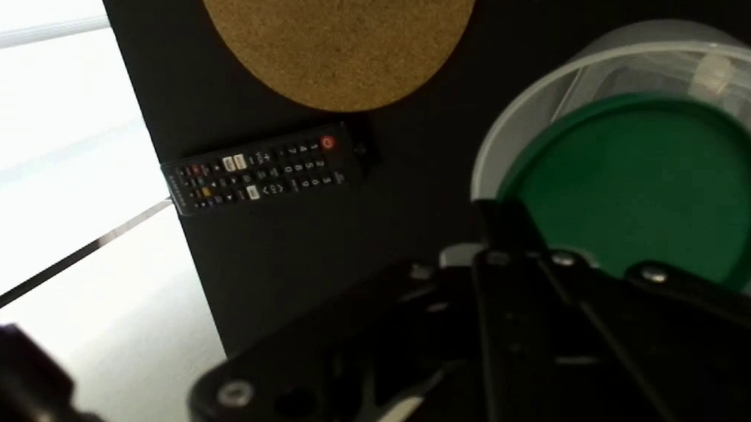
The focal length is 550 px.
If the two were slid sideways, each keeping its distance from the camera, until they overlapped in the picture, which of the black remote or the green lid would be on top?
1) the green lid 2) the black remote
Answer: 1)
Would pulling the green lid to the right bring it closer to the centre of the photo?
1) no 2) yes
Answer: 1)
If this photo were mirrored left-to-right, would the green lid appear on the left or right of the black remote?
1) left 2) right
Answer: 1)
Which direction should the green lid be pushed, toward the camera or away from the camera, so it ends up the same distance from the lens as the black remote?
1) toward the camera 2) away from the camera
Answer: 2)
